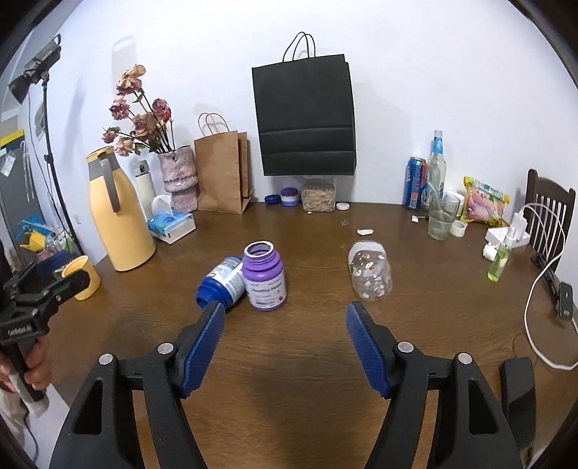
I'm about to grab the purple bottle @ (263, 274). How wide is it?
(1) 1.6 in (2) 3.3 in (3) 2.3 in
(3) 2.3 in

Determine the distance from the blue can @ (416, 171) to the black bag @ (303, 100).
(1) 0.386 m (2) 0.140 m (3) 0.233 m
(1) 0.386 m

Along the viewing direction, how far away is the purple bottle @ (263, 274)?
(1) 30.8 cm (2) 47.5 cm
(1) 30.8 cm

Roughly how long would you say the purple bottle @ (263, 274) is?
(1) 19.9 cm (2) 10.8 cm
(2) 10.8 cm

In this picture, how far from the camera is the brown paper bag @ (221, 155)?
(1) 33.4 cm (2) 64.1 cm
(2) 64.1 cm

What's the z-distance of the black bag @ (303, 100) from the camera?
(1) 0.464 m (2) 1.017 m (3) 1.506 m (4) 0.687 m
(1) 0.464 m

